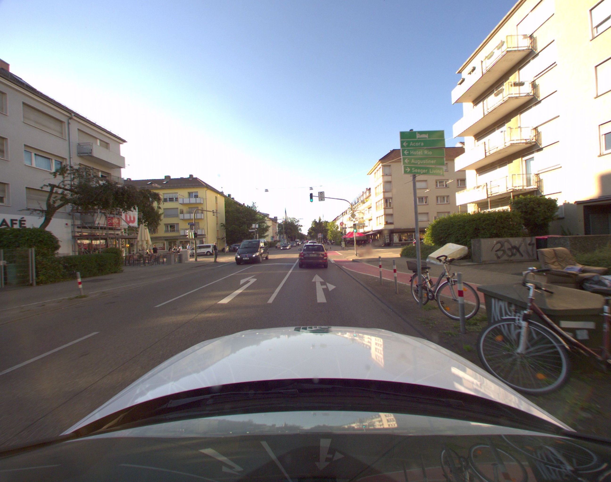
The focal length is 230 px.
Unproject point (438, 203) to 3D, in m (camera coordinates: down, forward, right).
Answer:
(-6.15, 39.07, 22.06)

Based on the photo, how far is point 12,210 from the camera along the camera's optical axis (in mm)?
14372

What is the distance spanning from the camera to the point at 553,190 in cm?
1285

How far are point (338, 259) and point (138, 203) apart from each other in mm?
14350

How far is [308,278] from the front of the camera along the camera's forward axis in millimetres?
9382

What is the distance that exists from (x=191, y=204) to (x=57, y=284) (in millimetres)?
34038

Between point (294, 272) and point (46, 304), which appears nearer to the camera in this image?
point (46, 304)

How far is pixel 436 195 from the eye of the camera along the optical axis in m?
38.9

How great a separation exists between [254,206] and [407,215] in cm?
2991

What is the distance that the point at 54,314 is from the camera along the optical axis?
18.8 feet

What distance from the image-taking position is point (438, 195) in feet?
128

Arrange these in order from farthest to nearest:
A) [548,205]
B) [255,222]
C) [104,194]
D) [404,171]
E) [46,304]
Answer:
[255,222]
[104,194]
[548,205]
[46,304]
[404,171]

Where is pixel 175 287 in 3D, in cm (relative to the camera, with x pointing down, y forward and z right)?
(177, 868, -507)

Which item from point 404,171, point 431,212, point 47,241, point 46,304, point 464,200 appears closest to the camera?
point 404,171

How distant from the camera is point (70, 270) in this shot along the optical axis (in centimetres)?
1106

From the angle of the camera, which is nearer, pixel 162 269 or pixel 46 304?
pixel 46 304

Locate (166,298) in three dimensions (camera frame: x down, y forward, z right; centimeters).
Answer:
(173, 676, -424)

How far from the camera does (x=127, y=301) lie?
656 centimetres

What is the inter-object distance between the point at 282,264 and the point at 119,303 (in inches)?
396

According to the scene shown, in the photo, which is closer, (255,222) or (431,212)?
(431,212)

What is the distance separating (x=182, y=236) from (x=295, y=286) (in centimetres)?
4054

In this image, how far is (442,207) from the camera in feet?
128

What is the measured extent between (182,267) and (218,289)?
37.0 ft
